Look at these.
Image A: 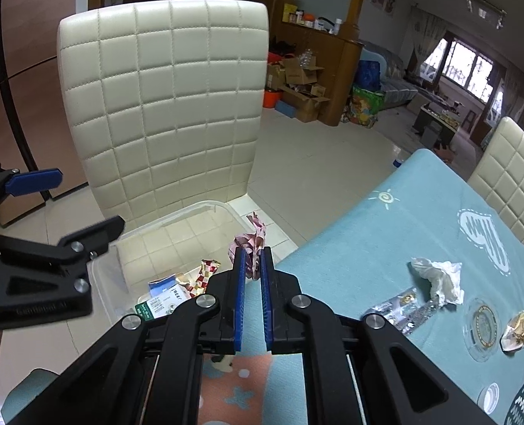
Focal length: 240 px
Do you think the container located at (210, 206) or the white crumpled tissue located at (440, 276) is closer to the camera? The white crumpled tissue.
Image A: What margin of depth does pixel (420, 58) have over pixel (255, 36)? 329.4 centimeters.
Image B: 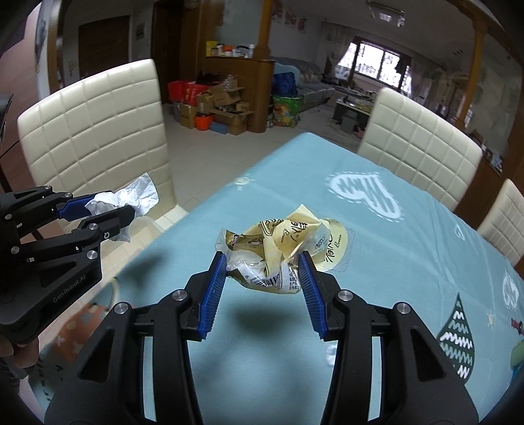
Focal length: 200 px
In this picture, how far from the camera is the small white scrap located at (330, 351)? 16.1 centimeters.
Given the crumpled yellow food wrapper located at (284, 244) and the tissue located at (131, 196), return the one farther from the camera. The tissue.
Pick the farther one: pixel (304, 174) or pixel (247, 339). Pixel (304, 174).
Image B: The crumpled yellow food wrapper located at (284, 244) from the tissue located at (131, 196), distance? 13.5 centimeters.
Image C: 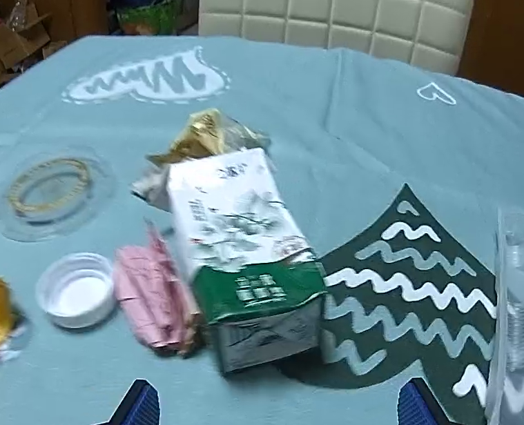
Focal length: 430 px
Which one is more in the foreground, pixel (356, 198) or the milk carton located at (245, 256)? The milk carton located at (245, 256).
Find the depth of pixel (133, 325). 18.1 centimeters.
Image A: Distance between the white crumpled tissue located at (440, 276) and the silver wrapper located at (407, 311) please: 4.7 centimeters.
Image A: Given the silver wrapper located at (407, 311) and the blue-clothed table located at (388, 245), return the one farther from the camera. The blue-clothed table.
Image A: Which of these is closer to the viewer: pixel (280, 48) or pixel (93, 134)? Pixel (93, 134).
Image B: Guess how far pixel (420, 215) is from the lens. 33.4 centimeters.
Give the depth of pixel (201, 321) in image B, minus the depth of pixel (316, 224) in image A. -122.6 centimeters.
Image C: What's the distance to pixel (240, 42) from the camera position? 50.7 centimeters.
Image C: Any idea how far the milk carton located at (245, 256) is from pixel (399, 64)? 40.2 centimeters.
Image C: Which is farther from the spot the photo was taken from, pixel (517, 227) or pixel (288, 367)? Pixel (517, 227).
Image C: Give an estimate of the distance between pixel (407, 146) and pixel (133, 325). 24.5 centimeters.
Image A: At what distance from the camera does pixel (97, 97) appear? 27.3 centimeters.
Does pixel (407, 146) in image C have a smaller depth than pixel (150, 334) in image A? No.
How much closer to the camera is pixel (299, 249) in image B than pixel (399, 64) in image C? 36.7 centimeters.
